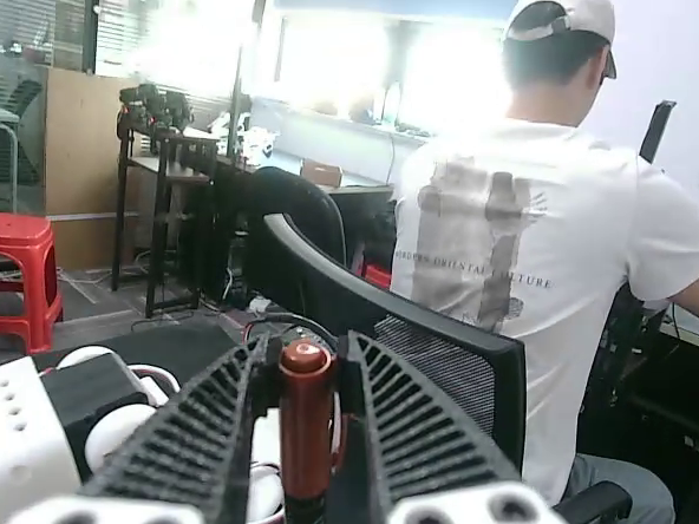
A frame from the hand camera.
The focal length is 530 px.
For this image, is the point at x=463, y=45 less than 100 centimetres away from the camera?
no

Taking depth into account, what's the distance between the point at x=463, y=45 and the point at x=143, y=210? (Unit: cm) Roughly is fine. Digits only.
162

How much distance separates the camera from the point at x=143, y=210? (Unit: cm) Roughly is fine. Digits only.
249

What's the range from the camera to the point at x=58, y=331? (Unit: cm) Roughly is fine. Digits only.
197

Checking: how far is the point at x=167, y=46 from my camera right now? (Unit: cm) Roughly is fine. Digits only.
271

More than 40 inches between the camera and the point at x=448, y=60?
yes

